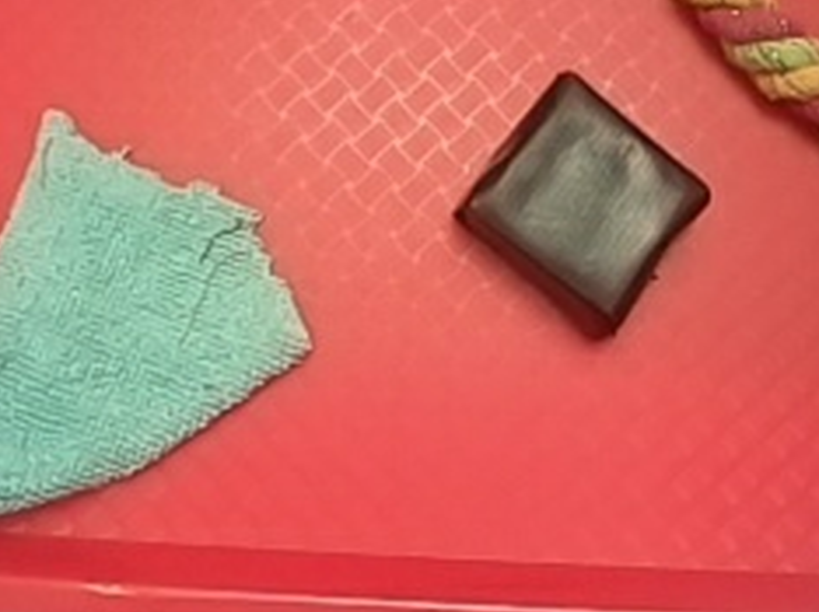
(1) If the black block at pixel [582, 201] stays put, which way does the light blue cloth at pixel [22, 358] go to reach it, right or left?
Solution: Right
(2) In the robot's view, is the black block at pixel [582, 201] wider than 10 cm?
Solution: No
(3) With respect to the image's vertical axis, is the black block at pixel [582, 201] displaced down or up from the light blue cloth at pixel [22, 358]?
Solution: Up
